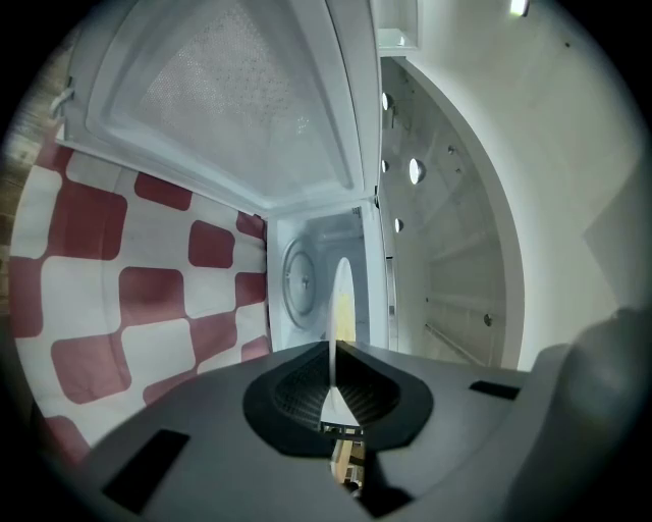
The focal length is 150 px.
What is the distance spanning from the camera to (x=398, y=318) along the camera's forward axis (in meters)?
5.541

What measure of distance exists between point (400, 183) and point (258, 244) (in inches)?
276.14

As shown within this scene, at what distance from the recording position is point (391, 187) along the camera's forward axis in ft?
19.021

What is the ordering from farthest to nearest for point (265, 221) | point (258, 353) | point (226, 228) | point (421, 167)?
point (421, 167) > point (265, 221) > point (258, 353) > point (226, 228)

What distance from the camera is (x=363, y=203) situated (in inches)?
10.59

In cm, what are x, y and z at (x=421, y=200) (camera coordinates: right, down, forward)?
(342.3, -236.4, 488.8)

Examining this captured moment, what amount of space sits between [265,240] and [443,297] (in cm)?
548.6

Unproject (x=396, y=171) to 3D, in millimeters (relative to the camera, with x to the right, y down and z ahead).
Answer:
(2898, -3916, 5570)

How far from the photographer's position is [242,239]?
0.909 feet

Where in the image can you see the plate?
(341,305)

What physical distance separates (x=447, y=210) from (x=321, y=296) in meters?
4.650

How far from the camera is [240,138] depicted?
4.62 inches

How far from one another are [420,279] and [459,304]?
2.129 metres

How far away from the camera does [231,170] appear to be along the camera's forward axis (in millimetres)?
162

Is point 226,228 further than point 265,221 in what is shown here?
No

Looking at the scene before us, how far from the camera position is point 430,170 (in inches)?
146.51

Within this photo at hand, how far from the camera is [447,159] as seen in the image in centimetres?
272.4
